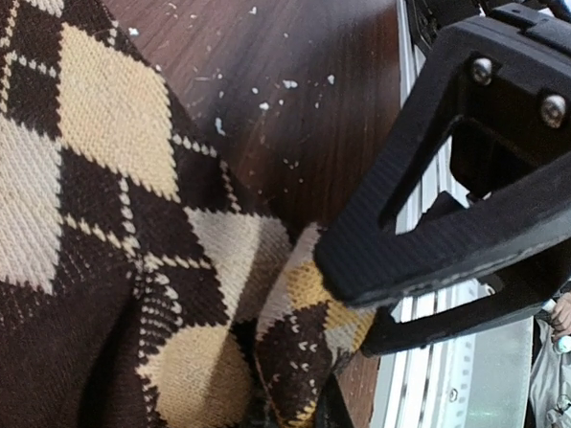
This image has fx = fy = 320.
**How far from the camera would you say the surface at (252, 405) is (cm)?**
Along the camera's viewing axis, the surface at (252, 405) is 7 cm out.

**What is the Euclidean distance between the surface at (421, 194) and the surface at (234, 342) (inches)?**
From the surface at (421, 194) to the surface at (234, 342) it is 6 in.

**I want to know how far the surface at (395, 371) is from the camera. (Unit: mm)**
In this image, the depth of the surface at (395, 371) is roughly 147 mm.

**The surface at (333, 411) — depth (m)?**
From the viewpoint of this photo, the surface at (333, 411) is 0.07 m away.

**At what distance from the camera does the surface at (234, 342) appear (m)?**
The z-distance from the camera to the surface at (234, 342) is 0.08 m.

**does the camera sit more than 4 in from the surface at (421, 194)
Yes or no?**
yes

